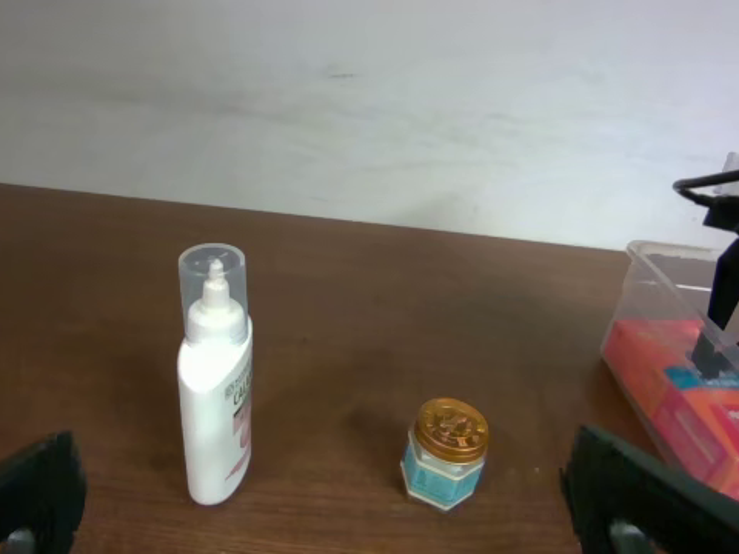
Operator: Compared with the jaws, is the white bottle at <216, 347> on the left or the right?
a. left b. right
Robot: a. left
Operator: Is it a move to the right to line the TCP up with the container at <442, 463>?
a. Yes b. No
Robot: a. Yes
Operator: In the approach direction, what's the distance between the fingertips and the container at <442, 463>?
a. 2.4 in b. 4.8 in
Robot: b. 4.8 in
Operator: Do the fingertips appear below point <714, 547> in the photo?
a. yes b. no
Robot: b. no
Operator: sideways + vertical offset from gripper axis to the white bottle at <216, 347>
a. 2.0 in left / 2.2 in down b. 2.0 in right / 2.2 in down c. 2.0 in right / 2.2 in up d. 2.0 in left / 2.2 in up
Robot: a. 2.0 in left / 2.2 in down
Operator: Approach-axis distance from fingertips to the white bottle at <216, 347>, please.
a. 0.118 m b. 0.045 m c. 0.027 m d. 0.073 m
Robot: a. 0.118 m
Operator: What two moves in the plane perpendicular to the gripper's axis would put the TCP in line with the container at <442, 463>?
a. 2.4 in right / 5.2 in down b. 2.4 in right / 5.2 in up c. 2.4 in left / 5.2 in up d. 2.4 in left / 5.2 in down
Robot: a. 2.4 in right / 5.2 in down
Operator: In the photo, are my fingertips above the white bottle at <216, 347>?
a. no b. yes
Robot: a. no
